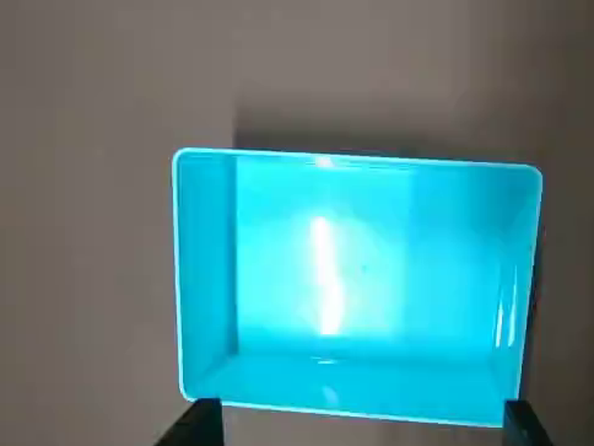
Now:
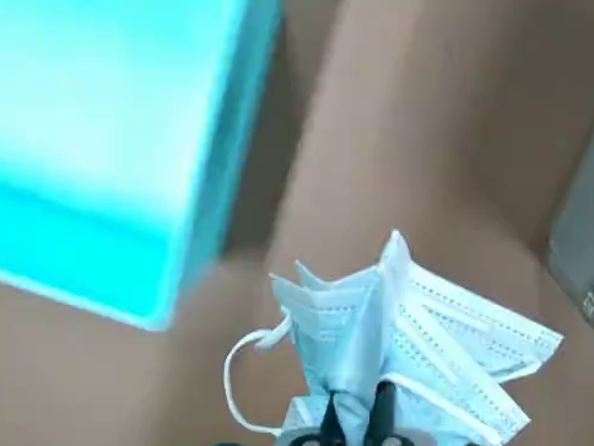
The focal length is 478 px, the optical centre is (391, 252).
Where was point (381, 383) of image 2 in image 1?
moved
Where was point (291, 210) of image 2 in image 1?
[551, 325]
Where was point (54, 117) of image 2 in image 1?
[375, 308]
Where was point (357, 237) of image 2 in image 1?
out of view
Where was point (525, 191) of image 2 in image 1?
out of view
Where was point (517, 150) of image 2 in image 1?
out of view
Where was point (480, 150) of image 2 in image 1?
out of view
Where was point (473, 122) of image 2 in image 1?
out of view
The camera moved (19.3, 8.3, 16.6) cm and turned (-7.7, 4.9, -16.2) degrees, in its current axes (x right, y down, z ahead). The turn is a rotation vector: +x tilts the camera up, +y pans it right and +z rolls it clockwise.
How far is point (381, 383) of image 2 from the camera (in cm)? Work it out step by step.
Match in image 1: it moved, so can't triangulate
Depth ≈ 14.7 cm
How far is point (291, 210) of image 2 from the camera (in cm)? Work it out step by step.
Match in image 1: (551, 325)
Lens distortion: small
With the camera's turn undone = (551, 325) rotated by (7.7, -4.9, 16.2) degrees = (488, 294)
Shift in x = 488 - 291 = 197 px
Pixels from centre = 488 - 391 = 97 px
Depth = (focal length × move right - pixels from centre × move ahead) / shift = (478 × 19.3 - 97 × 16.6) / 197 = (9225.4 - 1610.2) / 197 = 7615.2 / 197 = 38.7 cm
